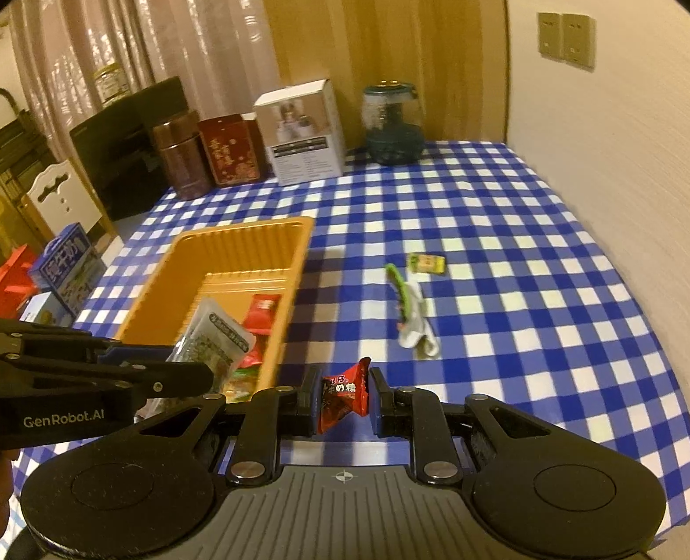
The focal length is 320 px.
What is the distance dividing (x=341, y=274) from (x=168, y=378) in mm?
302

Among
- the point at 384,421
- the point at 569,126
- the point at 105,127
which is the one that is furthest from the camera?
the point at 105,127

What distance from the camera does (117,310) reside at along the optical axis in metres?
0.440

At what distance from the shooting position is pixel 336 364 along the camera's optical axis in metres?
0.325

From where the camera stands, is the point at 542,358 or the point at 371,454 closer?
the point at 371,454

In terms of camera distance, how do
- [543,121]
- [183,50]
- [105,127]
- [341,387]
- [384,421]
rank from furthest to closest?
[183,50] → [105,127] → [543,121] → [341,387] → [384,421]

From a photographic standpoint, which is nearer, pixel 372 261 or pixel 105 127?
pixel 372 261

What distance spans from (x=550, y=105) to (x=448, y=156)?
0.833ft

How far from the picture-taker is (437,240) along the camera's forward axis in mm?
449

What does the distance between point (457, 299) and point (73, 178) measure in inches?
66.57

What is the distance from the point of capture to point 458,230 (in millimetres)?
458

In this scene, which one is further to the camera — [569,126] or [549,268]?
[569,126]

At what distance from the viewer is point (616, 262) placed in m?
0.350

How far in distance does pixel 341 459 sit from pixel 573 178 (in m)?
0.542

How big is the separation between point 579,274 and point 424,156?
0.420 metres

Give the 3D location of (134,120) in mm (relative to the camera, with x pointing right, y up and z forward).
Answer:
(-585, 457, 703)

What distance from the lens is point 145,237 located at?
595 mm

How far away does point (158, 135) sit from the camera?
58.6cm

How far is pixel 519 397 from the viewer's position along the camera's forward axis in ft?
0.859

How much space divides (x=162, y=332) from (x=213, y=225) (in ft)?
0.893

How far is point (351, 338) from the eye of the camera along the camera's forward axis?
34.7 centimetres

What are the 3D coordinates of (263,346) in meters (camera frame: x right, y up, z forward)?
(-0.086, -0.070, 0.334)

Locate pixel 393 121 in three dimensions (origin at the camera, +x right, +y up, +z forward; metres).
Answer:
(0.092, 0.303, 0.574)
